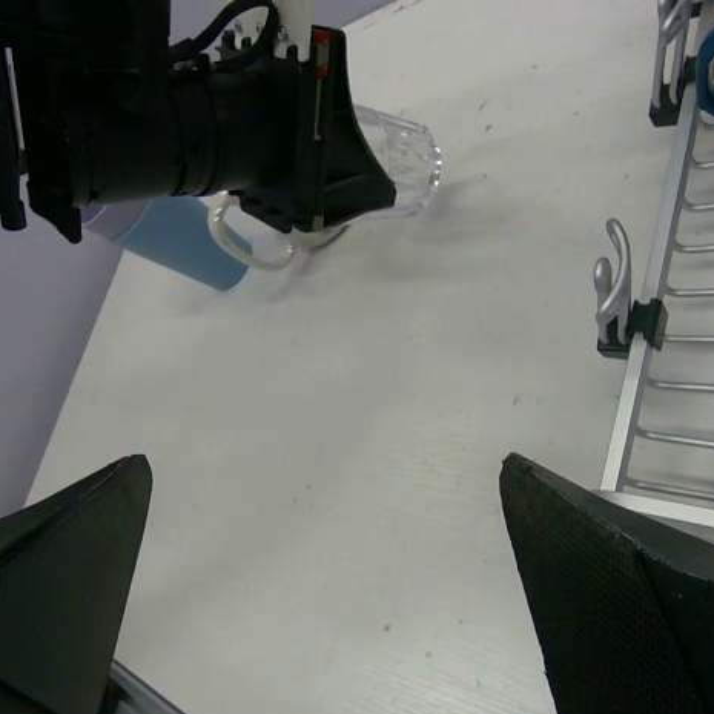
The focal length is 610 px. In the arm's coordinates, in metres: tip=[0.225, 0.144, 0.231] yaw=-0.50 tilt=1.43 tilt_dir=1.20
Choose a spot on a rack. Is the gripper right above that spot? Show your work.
Rack: pixel (708, 433)
Going straight down, the gripper lands at: (619, 580)
Error right in the image ≈ 0.057 m
Error up in the image ≈ 0.063 m
Image right, in the arm's axes = (cos(yaw), sin(yaw)) = (cos(-0.50), sin(-0.50)) = (0.878, -0.479)
Image up, in the arm's axes = (-sin(yaw), cos(yaw)) = (0.479, 0.878)
Move = error right · image right + error up · image up = 0.057 · (0.878, -0.479) + 0.063 · (0.479, 0.878) = (0.080, 0.028) m
Goal = tip + move = (0.225, 0.144) + (0.080, 0.028) = (0.305, 0.172) m
Distance to move = √(0.080² + 0.028²) = 0.085 m
Lined up (within 0.02 m)? 0.085 ≥ 0.02, so no
